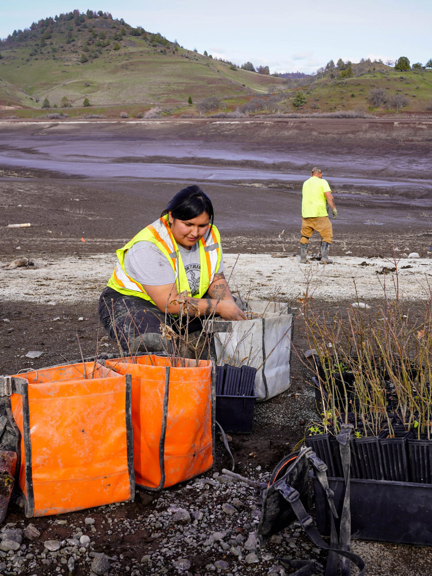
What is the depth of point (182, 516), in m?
2.496
